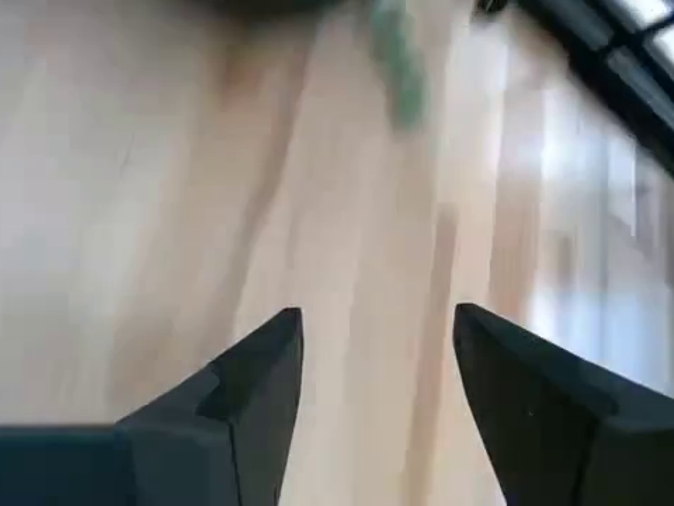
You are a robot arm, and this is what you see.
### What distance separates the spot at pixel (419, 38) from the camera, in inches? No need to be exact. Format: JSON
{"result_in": 9}

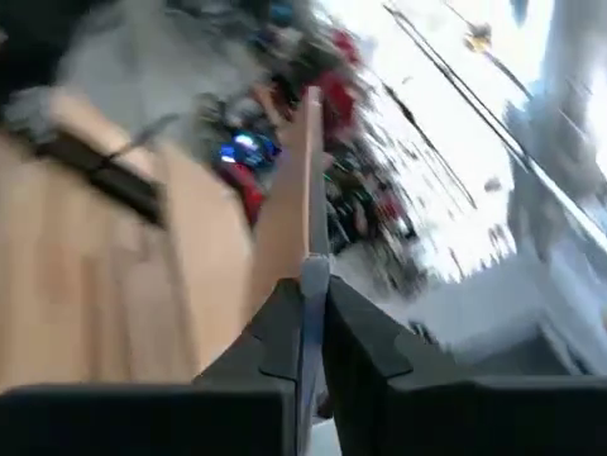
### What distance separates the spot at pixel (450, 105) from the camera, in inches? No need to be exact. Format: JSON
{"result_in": 144}

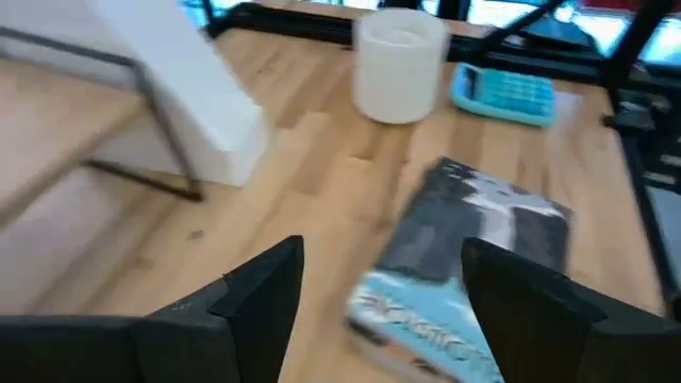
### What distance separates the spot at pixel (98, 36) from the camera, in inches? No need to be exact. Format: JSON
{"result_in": 12}

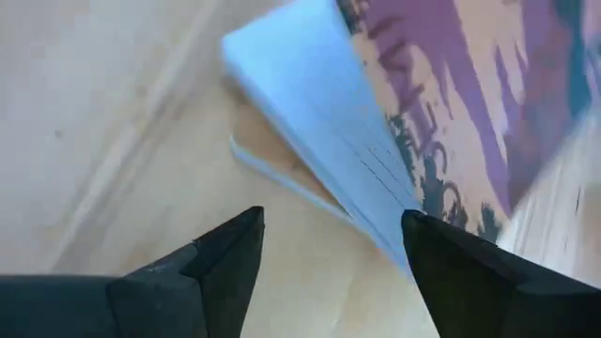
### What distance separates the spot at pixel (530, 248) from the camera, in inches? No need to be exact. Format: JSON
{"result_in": 7}

